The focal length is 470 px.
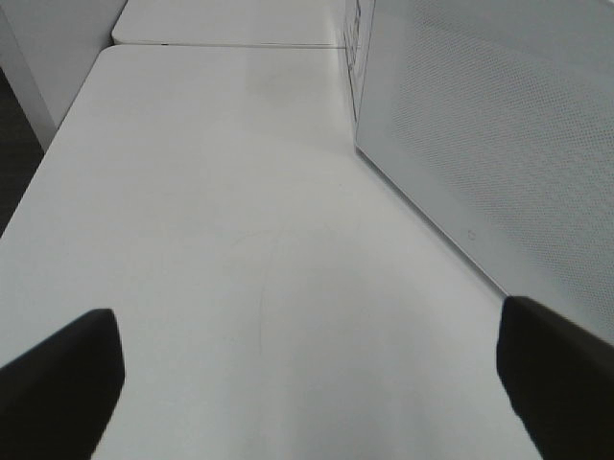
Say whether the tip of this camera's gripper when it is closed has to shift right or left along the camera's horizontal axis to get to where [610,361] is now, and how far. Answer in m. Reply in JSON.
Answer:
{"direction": "right", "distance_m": 0.055}

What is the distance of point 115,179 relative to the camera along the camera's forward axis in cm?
51.2

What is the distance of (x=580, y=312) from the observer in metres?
0.353

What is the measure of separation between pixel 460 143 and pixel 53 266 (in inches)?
14.76

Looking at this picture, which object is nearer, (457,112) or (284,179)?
(457,112)

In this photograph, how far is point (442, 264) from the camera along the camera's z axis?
0.452m

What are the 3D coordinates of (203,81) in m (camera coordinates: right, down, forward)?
(-0.137, -0.172, 0.641)

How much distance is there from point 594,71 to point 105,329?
0.292 m

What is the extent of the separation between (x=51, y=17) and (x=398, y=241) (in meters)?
0.460

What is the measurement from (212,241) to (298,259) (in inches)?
3.39

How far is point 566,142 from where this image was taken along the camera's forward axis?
310 mm

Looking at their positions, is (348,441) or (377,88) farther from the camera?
(377,88)

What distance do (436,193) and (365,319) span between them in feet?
0.453

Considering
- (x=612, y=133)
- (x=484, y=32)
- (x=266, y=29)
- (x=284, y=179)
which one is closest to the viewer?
(x=612, y=133)

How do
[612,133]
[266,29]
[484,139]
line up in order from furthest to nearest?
[266,29], [484,139], [612,133]

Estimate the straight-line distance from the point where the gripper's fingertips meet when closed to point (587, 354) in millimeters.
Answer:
62

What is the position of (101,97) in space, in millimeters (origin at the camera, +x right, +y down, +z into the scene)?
(-260, -143, 609)

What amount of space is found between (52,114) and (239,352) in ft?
1.208

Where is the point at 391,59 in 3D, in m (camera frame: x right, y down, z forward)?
(0.078, -0.135, 0.428)

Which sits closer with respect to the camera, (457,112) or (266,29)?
(457,112)

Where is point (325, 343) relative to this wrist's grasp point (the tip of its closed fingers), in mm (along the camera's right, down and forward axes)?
(17, 80, 272)

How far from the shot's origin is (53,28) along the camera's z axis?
547 millimetres

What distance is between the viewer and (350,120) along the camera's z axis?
0.597 m

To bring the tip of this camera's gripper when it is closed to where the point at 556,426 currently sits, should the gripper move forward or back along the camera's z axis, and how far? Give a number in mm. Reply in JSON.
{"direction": "back", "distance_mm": 23}

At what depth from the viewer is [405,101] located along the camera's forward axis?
43.4 centimetres

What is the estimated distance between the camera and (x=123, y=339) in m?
0.389

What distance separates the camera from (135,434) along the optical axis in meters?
0.340
